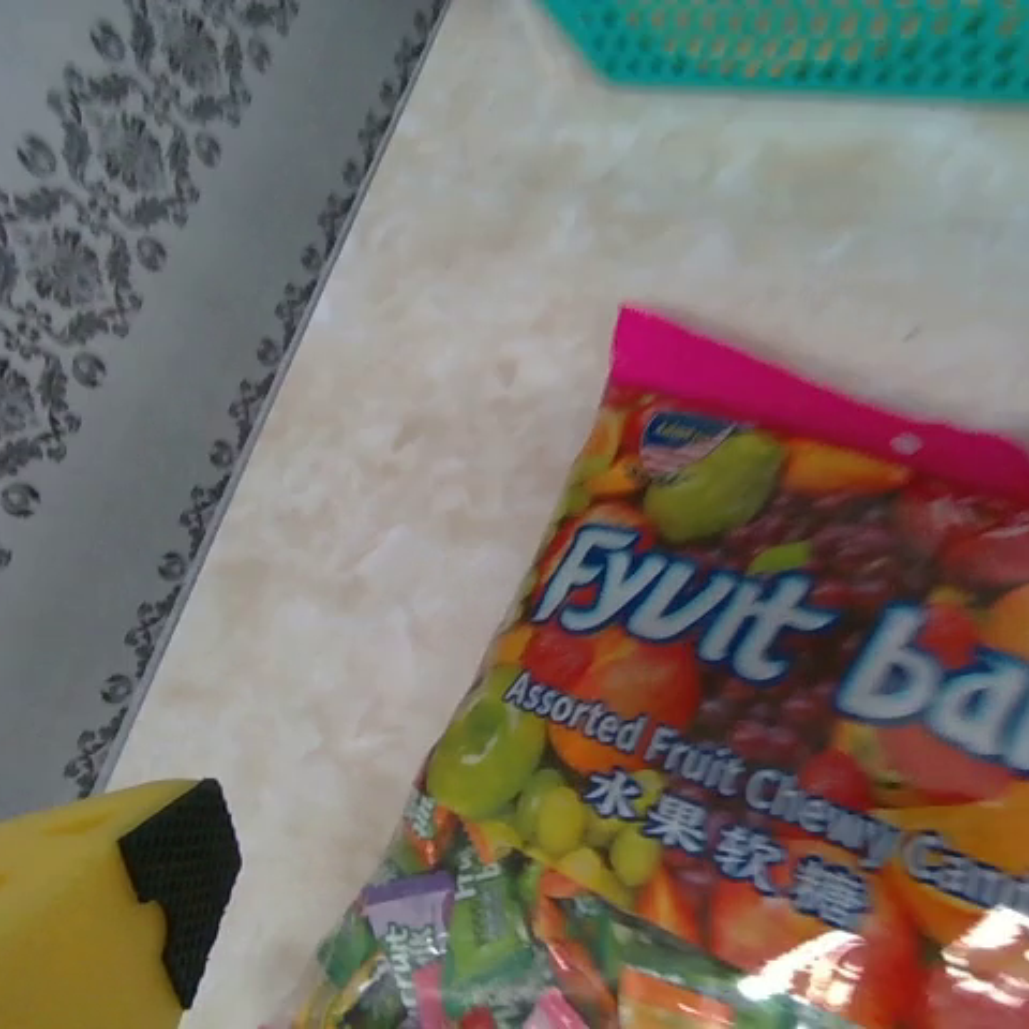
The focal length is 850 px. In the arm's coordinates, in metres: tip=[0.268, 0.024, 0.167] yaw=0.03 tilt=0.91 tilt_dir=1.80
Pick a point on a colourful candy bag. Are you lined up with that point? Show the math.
Colourful candy bag: pixel (824, 687)
Spot straight below the gripper: (760, 869)
Error right in the image ≈ 0.017 m
Error up in the image ≈ 0.040 m
Image right, in the arm's axes = (cos(yaw), sin(yaw)) = (cos(0.03), sin(0.03)) = (1.000, 0.030)
Image up, in the arm's axes = (-sin(yaw), cos(yaw)) = (-0.030, 1.000)
Move = error right * image right + error up * image up = 0.017 * (1.000, 0.030) + 0.040 * (-0.030, 1.000) = (0.016, 0.041) m
Target = tip + move = (0.268, 0.024) + (0.016, 0.041) = (0.284, 0.065) m
Distance to move = sqrt(0.016^2 + 0.041^2) = 0.044 m
Lined up (within 0.02 m)? 0.044 >= 0.02, so no
